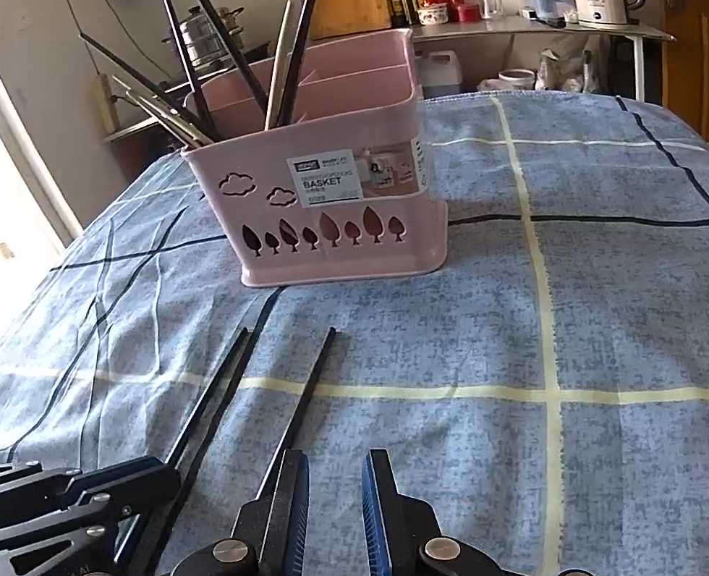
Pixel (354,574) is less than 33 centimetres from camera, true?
yes
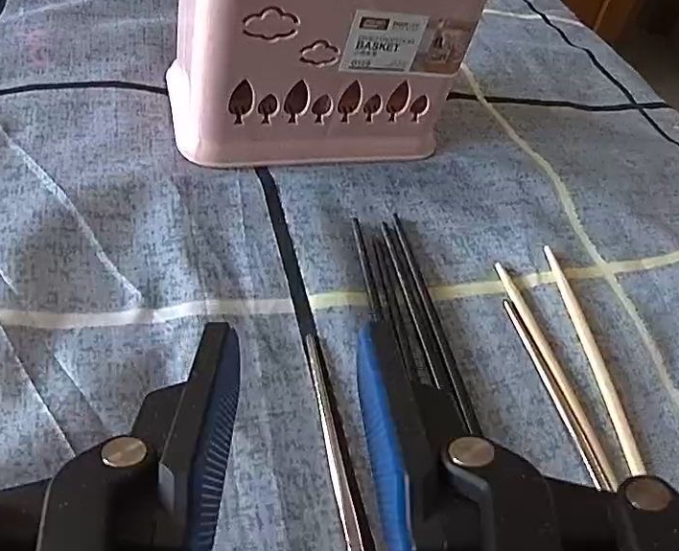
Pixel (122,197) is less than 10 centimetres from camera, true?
no
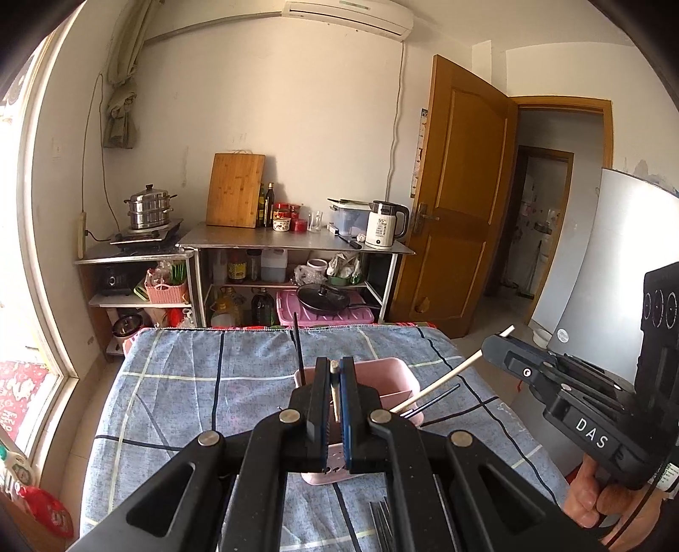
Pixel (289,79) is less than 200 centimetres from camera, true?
yes
